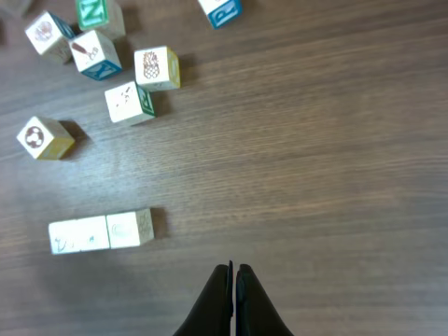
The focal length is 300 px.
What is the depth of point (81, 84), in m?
0.306
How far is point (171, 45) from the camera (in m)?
0.293
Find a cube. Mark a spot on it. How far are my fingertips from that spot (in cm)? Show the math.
Where the fingertips would meet: pixel (232, 278), depth: about 9.5 cm
Cube: pixel (46, 140), depth: about 28.0 cm
Forward = object depth - fingertip depth = 28.0 - 9.5 = 18.5 cm
Right of the fingertips: about -17.4 cm
Down from the fingertips: about -6.0 cm
Straight-line distance = sqrt(forward^2 + right^2 + down^2) = sqrt(18.5^2 + (-17.4)^2 + (-6.0)^2) = 26.1 cm
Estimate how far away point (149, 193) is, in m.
0.294
